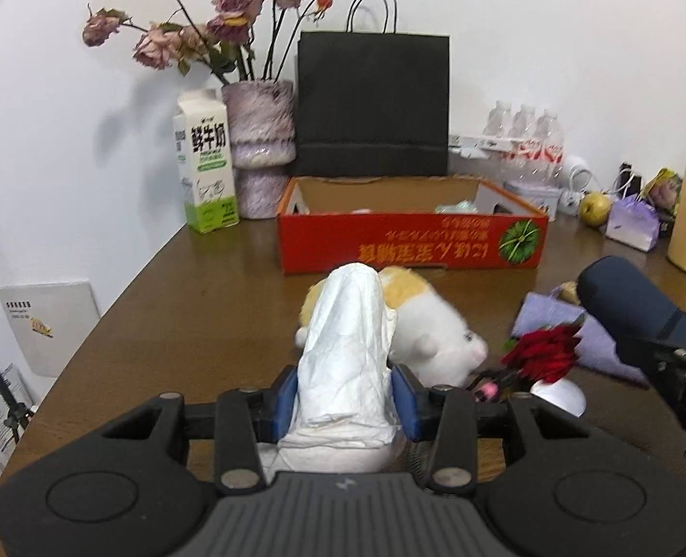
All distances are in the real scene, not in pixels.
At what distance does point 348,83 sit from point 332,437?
0.556m

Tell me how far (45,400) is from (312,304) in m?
0.246

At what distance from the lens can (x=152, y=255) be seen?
740mm

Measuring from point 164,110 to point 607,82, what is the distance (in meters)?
1.013

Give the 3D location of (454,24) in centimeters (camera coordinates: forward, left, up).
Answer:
(57.0, -22.3, 51.1)

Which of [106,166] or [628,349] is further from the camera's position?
[106,166]

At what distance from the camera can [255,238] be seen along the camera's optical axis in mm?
523

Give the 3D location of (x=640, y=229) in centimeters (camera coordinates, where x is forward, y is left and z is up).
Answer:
(48.6, -53.5, 9.0)

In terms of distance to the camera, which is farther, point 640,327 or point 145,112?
point 145,112

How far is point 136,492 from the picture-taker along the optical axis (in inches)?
1.89

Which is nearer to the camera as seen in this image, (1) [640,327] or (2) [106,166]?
(1) [640,327]

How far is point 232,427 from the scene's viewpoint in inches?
3.06

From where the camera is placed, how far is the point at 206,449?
191mm

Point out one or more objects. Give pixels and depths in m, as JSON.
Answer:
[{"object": "dried roses", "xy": [213, 24], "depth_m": 0.387}, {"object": "worktop", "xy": [193, 300], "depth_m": 0.363}, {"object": "plush toy", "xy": [426, 334], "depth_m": 0.214}, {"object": "white wall", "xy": [543, 33], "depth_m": 0.568}]

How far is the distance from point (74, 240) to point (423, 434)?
3.025 ft

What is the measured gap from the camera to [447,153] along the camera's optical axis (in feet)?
1.894

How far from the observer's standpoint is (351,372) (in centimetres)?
13.4

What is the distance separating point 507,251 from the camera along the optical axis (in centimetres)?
40.7
